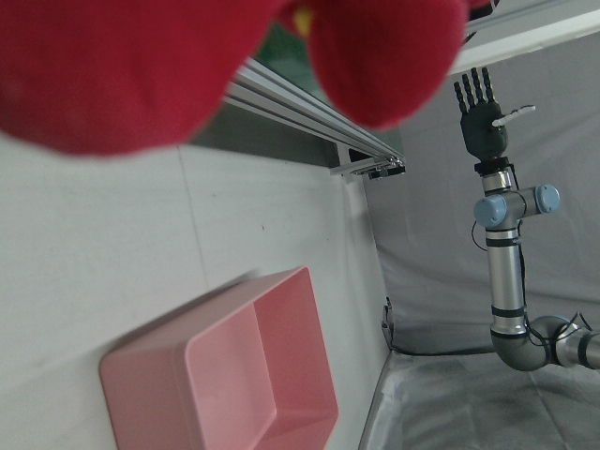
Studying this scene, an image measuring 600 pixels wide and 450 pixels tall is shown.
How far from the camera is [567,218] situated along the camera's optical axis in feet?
4.825

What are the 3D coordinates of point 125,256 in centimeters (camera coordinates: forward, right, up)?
(44.6, -18.1, -3.2)

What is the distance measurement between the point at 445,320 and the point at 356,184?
62.9 cm

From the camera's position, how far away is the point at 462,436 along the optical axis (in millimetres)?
1102

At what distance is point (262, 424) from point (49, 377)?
37.2 cm

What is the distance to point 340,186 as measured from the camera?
4.437 feet

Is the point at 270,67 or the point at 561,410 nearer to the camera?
the point at 270,67

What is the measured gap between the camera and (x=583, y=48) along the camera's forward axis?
1401 mm

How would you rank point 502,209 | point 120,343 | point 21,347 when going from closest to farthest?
1. point 21,347
2. point 120,343
3. point 502,209

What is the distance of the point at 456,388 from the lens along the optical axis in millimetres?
1332

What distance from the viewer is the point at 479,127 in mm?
1226

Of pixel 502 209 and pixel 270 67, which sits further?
pixel 502 209

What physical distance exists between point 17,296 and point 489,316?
1.591 meters

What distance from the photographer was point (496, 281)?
43.79 inches

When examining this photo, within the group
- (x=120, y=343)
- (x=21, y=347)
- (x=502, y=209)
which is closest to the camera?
(x=21, y=347)

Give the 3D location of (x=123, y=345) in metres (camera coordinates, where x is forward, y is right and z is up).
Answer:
(0.420, -0.173, -0.117)

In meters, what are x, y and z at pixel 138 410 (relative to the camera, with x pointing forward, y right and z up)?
(0.378, -0.142, -0.162)

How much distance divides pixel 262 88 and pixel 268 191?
1.553 feet

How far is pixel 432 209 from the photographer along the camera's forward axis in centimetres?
163.2

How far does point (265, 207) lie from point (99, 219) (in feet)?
1.297

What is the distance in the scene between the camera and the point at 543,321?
46.55 inches

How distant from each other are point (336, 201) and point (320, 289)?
0.357 m
